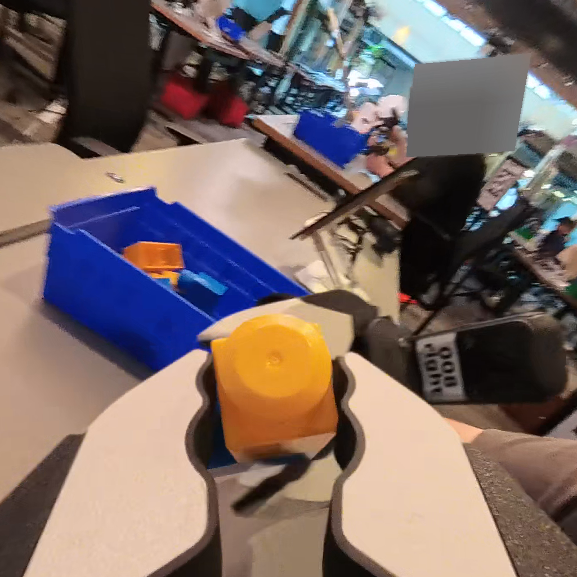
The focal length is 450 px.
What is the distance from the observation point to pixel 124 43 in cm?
145.9

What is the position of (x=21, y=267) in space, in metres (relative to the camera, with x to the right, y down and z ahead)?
(-0.296, -0.016, 0.514)

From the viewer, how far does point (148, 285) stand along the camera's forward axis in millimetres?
439

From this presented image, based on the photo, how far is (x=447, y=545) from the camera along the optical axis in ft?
0.21

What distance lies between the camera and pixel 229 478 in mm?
397

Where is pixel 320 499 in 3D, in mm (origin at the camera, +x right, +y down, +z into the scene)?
(15, 97, 191)

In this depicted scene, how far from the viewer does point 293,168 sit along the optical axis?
2058mm

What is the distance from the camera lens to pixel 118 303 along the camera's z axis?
1.508 ft

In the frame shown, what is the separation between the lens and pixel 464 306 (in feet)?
16.04

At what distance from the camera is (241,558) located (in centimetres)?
34.2

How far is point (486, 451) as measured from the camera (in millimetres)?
433

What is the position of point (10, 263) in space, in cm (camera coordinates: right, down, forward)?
(-30.5, -2.1, 50.9)
